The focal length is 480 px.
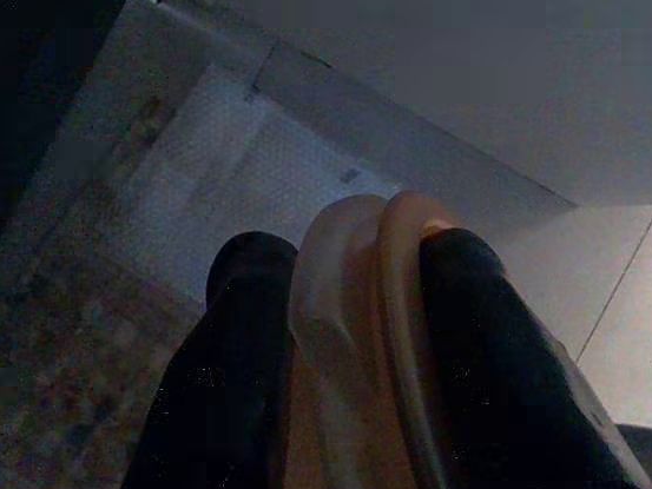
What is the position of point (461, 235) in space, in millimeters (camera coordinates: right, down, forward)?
(23, -2, 83)

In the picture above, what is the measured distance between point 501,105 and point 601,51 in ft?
0.543

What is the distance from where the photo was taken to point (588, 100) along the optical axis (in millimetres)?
379

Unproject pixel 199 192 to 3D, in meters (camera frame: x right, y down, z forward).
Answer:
(-0.168, -0.069, 0.640)

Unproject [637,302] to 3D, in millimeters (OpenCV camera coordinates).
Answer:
(441, 82, 682)

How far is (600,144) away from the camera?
17.52 inches

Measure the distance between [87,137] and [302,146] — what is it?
28.6 cm

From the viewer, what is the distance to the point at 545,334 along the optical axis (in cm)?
6.3

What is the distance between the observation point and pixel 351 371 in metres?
0.067

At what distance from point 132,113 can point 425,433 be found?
665 mm

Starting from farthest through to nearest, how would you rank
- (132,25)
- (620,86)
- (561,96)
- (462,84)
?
1. (132,25)
2. (462,84)
3. (561,96)
4. (620,86)

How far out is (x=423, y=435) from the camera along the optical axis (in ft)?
0.201

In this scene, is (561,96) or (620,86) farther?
(561,96)

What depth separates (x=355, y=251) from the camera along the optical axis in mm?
81

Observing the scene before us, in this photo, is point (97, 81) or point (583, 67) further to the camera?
point (97, 81)

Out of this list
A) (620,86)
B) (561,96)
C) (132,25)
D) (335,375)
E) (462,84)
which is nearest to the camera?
(335,375)

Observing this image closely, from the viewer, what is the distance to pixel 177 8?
24.92 inches

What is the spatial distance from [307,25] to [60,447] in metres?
0.633

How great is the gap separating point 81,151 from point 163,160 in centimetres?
10.9

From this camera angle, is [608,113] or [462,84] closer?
[608,113]

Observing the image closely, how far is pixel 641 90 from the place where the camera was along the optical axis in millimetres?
329

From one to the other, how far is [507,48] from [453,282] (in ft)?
1.170

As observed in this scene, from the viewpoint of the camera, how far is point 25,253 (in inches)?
25.02
